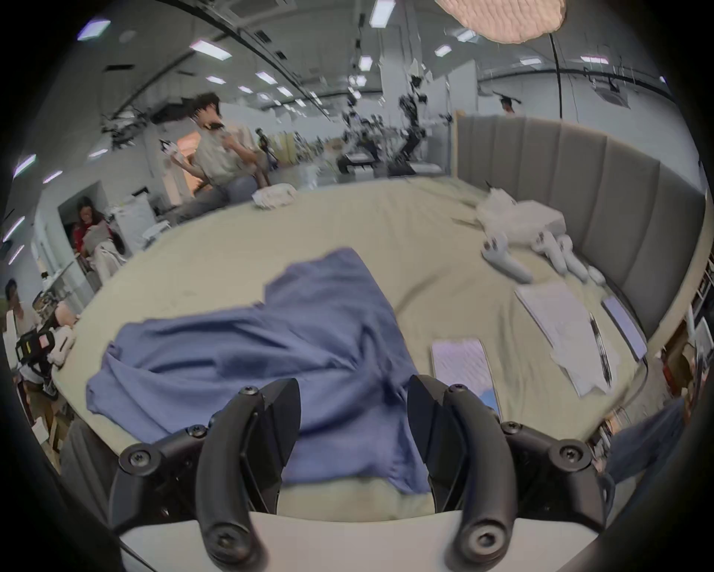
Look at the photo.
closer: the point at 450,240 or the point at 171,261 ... point at 450,240
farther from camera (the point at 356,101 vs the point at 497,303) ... point at 356,101
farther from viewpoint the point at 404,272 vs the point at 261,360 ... point at 404,272
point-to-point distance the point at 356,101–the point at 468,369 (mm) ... 4409
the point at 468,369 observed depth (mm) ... 212
